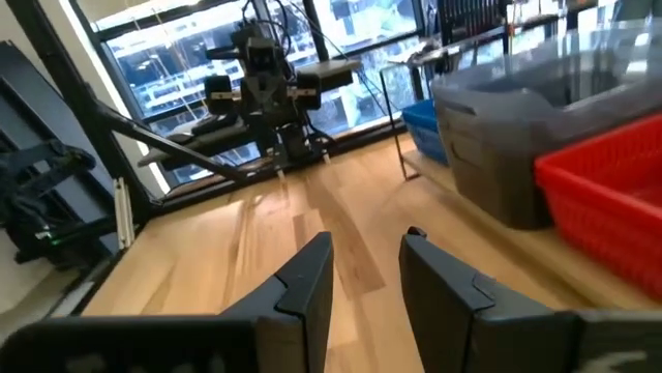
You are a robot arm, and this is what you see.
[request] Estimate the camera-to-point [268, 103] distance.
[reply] It's about 550 mm away.
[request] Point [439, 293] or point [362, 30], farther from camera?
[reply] Point [362, 30] is further.
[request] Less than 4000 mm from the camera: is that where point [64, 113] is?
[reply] Yes
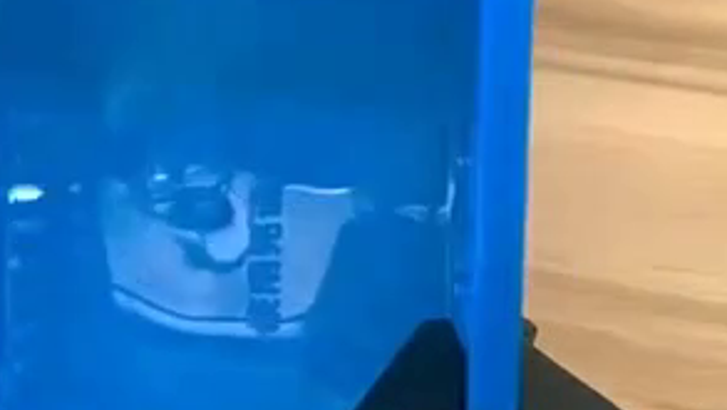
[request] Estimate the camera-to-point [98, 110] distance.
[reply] It's about 204 mm away.
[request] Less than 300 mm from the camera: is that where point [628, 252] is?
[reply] Yes
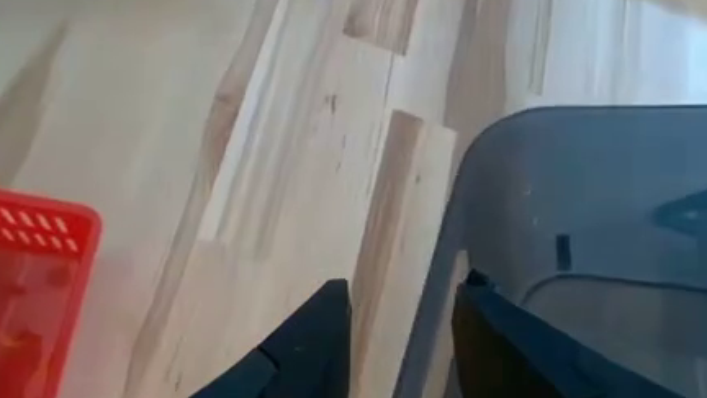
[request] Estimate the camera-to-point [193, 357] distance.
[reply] It's about 264 mm away.
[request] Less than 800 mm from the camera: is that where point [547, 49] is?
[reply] Yes
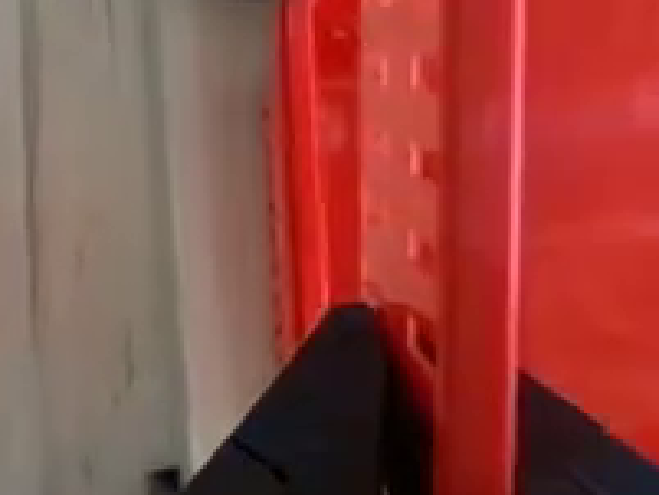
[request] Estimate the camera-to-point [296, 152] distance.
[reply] It's about 188 mm away.
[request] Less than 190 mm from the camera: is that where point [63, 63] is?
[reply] No
